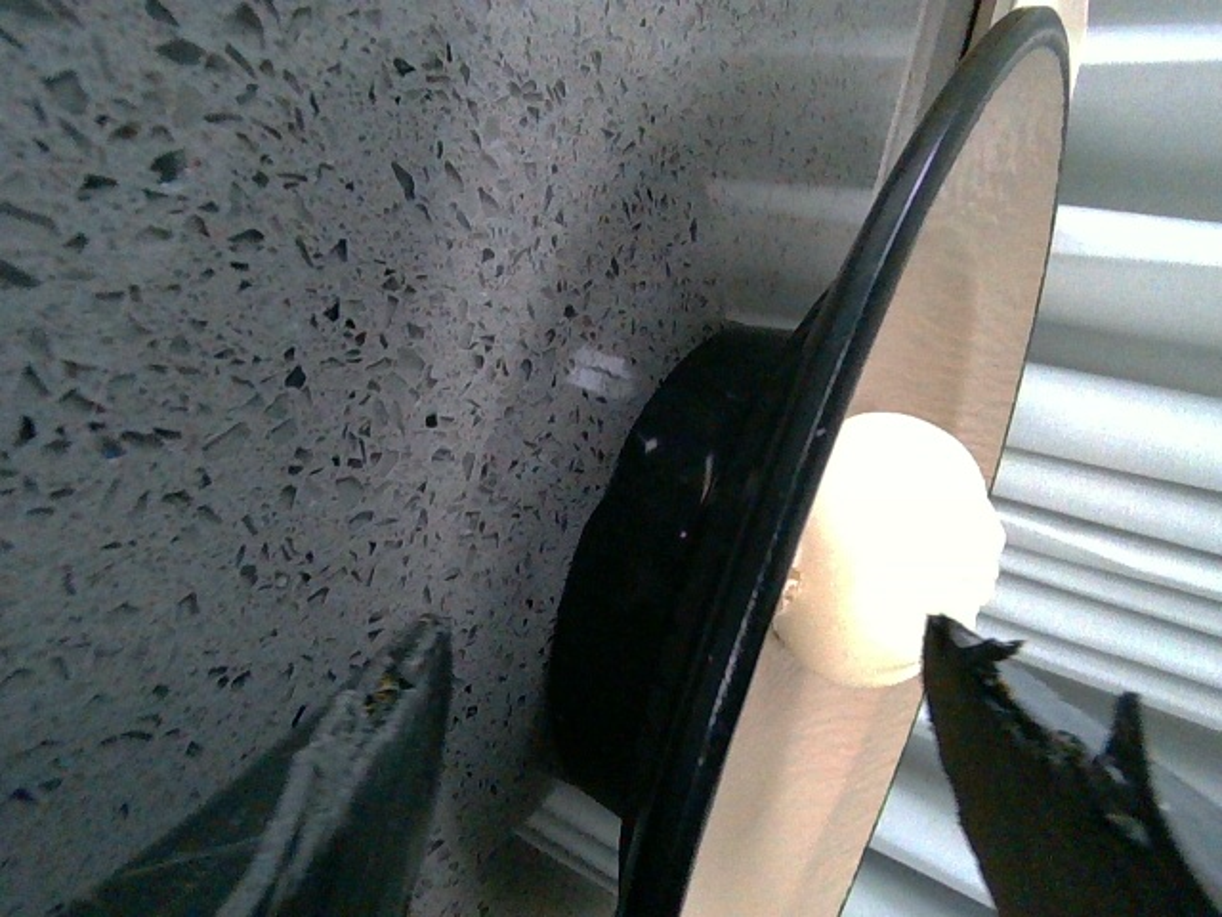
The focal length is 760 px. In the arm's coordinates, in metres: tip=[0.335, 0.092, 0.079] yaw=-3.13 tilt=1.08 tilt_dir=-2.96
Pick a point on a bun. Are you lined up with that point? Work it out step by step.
Bun: at (888, 554)
Where the gripper would land if lowered vertically: (490, 582)
Gap right in the image: about 0.054 m
Gap up in the image: about -0.007 m, ignoring height (the point only appears above the landing spot because of the viewpoint)
Image right, in the arm's axes = (cos(yaw), sin(yaw)) = (cos(-3.13), sin(-3.13)) = (-1.000, -0.012)
Image up, in the arm's axes = (-sin(yaw), cos(yaw)) = (0.012, -1.000)
Move = gap right * image right + gap up * image up = 0.054 * (-1.000, -0.012) + (-0.007) * (0.012, -1.000) = (-0.054, 0.006) m
New position = tip + move = (0.335, 0.092) + (-0.054, 0.006) = (0.281, 0.098) m
Distance to move = sqrt((-0.054)^2 + 0.006^2) = 0.054 m
Lined up (within 0.02 m)? 0.054 >= 0.02, so no
